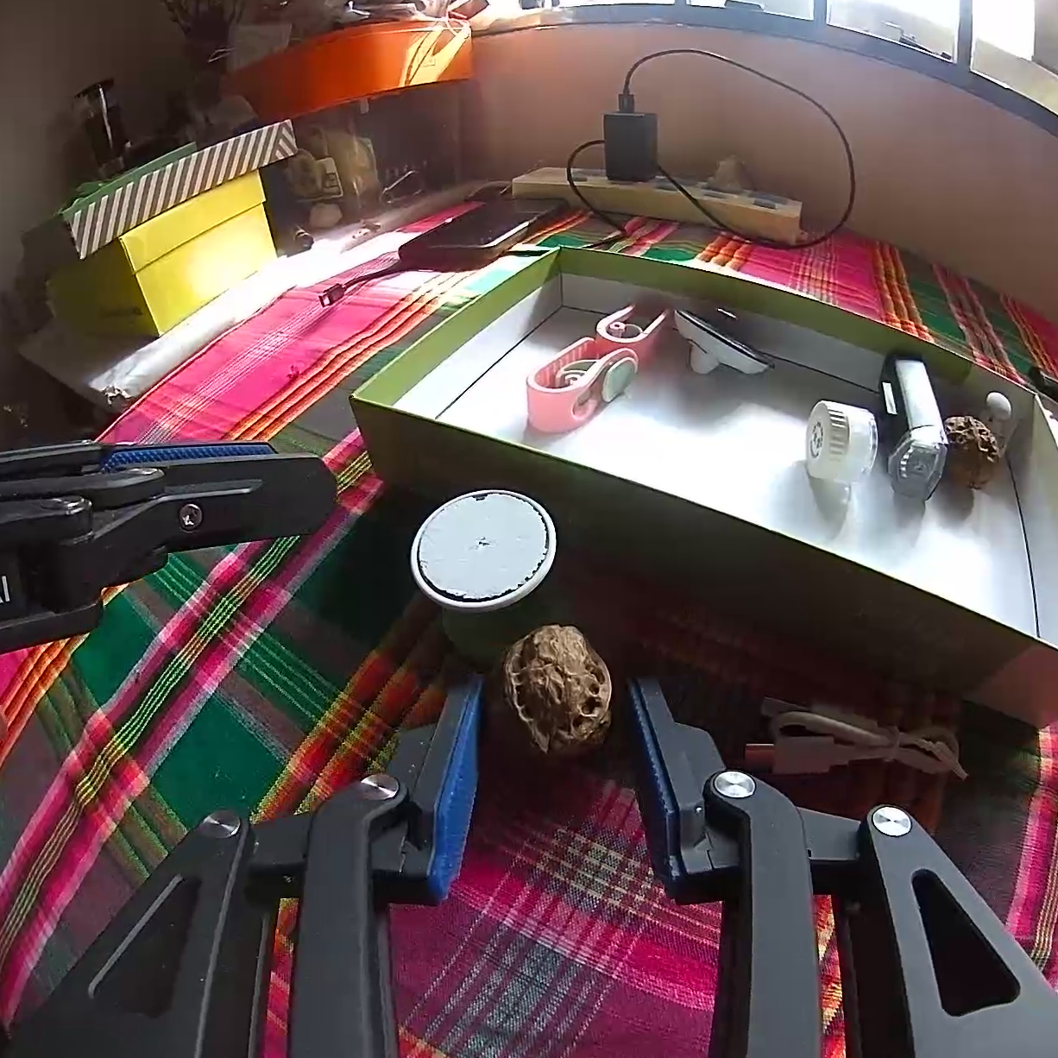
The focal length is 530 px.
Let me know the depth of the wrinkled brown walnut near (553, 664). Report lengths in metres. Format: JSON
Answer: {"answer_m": 0.106}
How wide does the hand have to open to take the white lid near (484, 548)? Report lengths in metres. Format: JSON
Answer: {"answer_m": 0.034}
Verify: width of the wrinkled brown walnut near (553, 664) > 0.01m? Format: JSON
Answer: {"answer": true}
